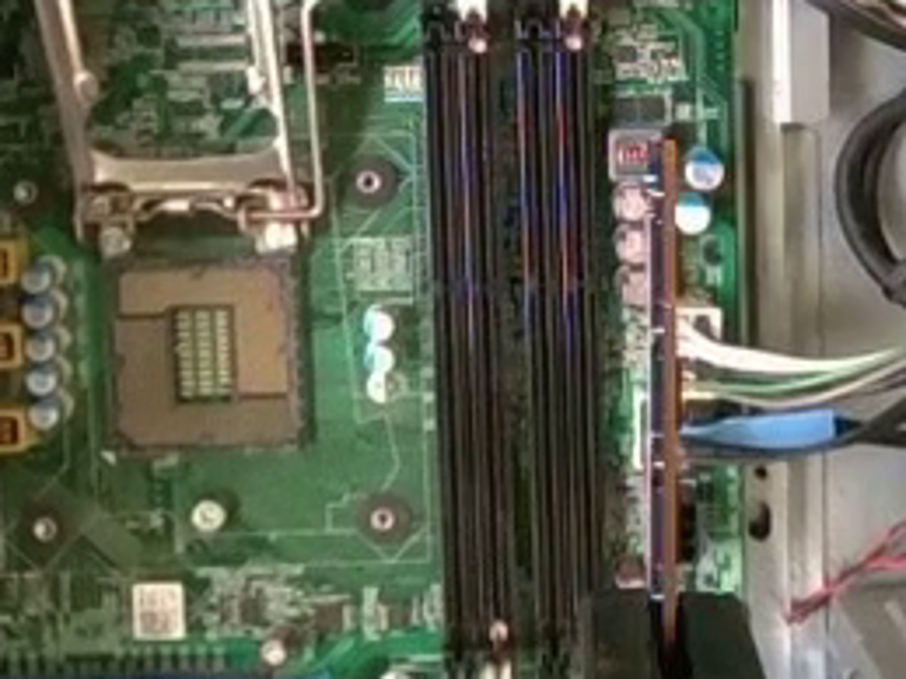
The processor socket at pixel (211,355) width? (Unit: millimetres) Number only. 40
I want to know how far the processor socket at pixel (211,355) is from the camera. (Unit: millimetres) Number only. 304
